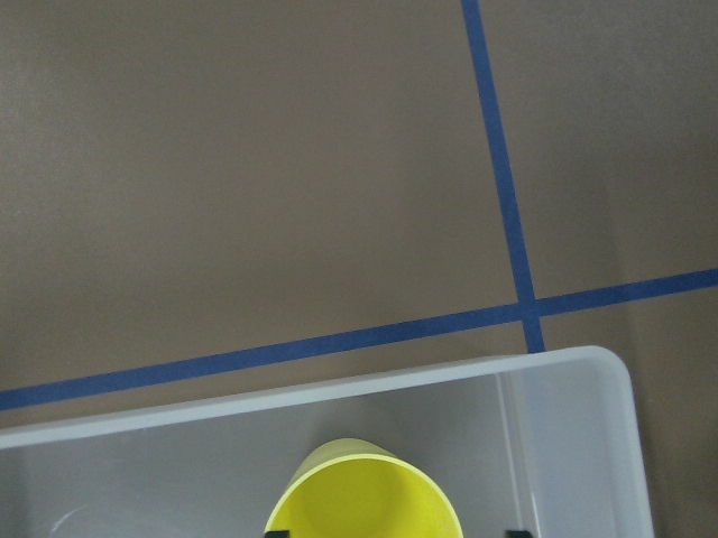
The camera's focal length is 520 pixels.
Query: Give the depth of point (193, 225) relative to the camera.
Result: roughly 28.1 cm
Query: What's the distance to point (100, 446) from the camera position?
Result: roughly 26.6 cm
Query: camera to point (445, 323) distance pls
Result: roughly 28.6 cm
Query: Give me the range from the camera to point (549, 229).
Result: roughly 29.5 cm
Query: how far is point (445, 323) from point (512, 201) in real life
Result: roughly 7.9 cm
